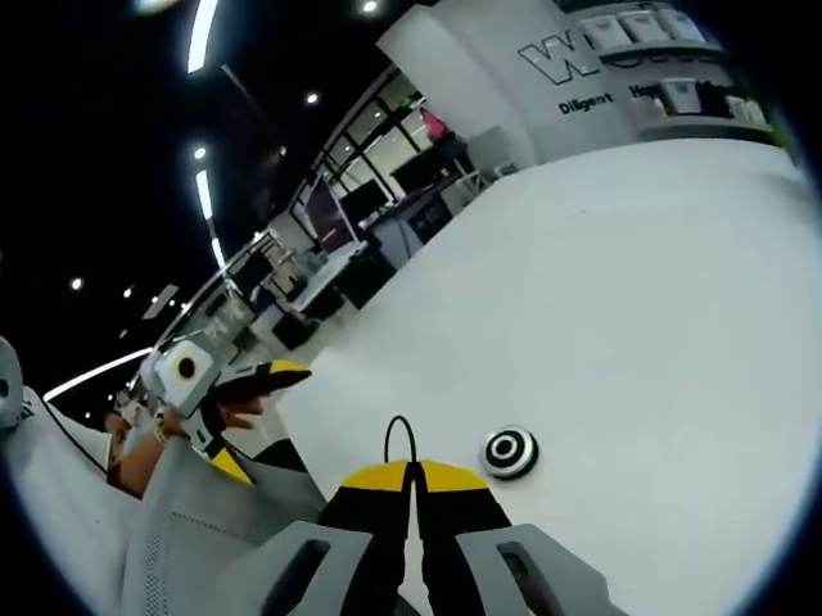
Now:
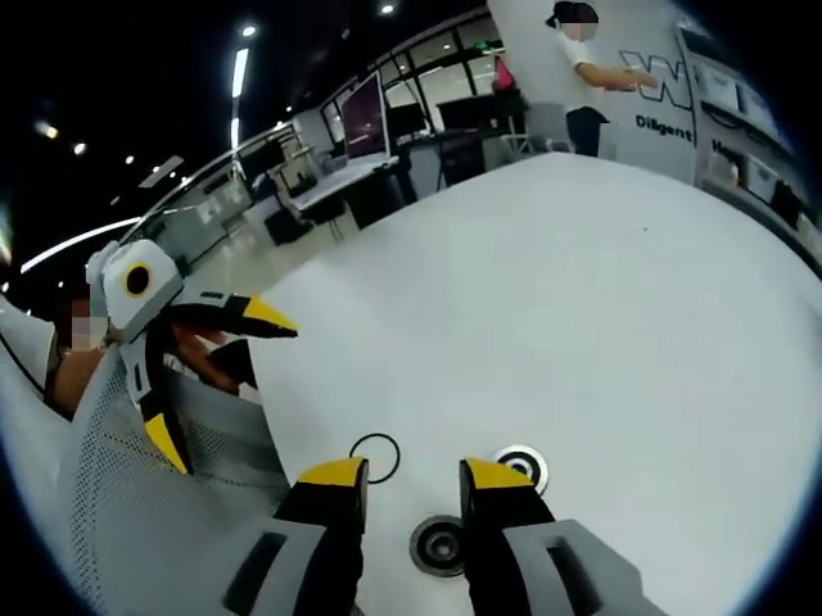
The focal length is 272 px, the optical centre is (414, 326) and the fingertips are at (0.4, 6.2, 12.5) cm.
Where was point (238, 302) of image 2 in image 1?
[264, 367]
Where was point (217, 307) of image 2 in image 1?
[250, 376]
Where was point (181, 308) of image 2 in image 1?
[223, 387]
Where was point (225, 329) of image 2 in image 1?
[259, 393]
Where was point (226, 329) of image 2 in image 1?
[260, 392]
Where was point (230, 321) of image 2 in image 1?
[261, 383]
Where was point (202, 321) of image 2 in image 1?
[240, 395]
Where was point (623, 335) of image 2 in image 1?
[580, 311]
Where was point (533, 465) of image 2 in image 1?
[517, 437]
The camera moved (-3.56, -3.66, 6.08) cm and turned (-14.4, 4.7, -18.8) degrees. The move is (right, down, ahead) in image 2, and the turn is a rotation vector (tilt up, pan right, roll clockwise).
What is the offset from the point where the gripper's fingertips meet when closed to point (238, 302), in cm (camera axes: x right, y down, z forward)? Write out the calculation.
Same point in image 1: (264, 367)
Lens distortion: too large to triangulate
Estimated depth ≈ 18.8 cm
Right of the camera ≈ -14.4 cm
Down from the camera ≈ -2.0 cm
From the fingertips = (right, down, depth) − fingertips = (-14.4, -2.0, 18.8) − (0.4, 6.2, 12.5) = (-14.8, -8.2, 6.3) cm
Between the fingers? no
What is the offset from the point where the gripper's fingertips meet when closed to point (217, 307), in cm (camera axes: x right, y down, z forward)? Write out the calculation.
Same point in image 1: (250, 376)
Lens distortion: too large to triangulate
Estimated depth ≈ 17.8 cm
Right of the camera ≈ -15.9 cm
Down from the camera ≈ -1.6 cm
From the fingertips = (right, down, depth) − fingertips = (-15.9, -1.6, 17.8) − (0.4, 6.2, 12.5) = (-16.3, -7.8, 5.3) cm
Between the fingers? no
